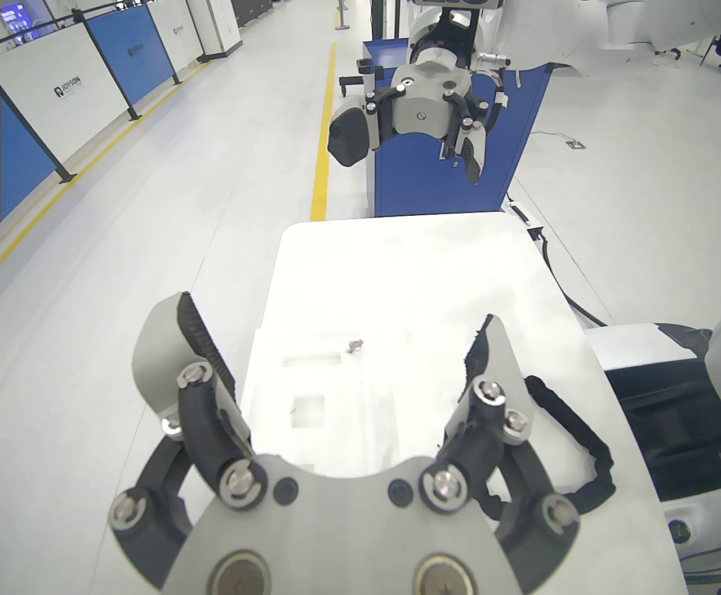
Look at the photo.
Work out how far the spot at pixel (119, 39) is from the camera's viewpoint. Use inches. 109.2 in
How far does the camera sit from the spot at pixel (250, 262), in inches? 58.7 in
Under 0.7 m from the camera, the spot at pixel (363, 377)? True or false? true
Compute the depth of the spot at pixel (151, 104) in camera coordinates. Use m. 3.408 m
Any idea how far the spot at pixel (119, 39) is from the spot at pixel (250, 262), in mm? 3795 mm
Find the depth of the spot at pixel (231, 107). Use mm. 2971 mm
